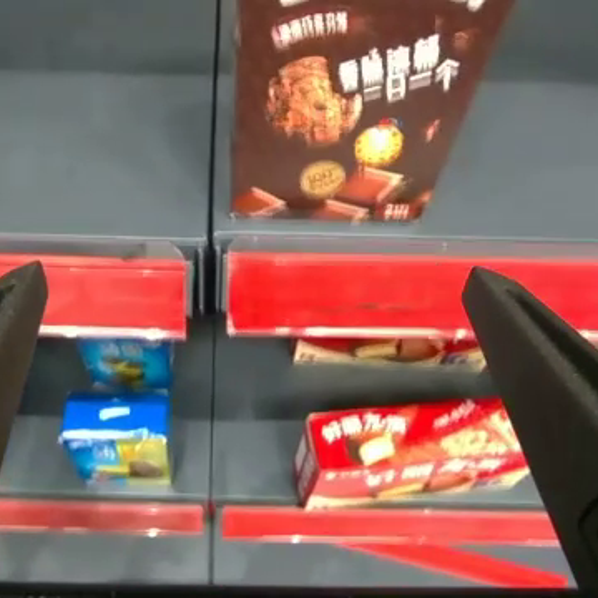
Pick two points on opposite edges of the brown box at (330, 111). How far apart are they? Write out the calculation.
Physical span ~ 8.9 cm
Endpoints: (235, 111), (467, 111)
Span in the image = 467 - 235 = 232 px
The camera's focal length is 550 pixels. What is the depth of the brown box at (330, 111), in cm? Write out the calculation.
Depth = focal length * physical span / span in the image = 550 * 8.9 / 232 = 21.1 cm
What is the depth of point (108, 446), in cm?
49.4
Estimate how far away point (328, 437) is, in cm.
49.7
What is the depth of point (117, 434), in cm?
48.2
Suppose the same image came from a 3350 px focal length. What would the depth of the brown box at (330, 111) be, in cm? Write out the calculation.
Depth = focal length * physical span / span in the image = 3350 * 8.9 / 232 = 128.5 cm
